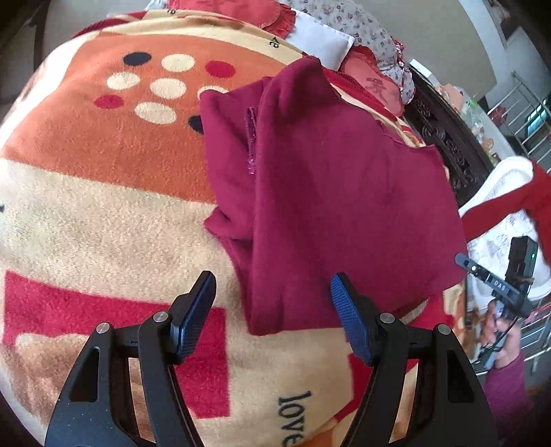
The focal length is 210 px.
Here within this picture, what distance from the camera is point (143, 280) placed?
0.112 m

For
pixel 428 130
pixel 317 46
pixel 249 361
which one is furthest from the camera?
pixel 428 130

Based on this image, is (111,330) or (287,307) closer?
(111,330)

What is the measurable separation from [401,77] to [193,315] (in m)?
1.302

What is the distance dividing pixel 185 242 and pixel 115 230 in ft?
0.167

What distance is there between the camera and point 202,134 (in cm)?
17.7

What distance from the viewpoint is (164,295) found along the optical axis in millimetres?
115

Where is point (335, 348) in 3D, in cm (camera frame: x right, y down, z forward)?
(5.3, 10.4, 15.1)

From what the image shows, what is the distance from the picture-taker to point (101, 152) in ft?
0.387

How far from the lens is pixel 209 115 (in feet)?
0.507

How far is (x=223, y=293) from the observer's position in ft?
0.442

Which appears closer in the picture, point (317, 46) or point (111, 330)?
point (111, 330)

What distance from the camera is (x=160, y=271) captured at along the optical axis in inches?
4.75

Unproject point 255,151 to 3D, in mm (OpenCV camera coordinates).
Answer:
(-13, -54, 149)

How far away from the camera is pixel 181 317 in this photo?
74mm

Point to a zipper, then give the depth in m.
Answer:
[251,141], 0.153 m

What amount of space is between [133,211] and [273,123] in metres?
0.120

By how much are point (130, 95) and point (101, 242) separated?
14.8cm
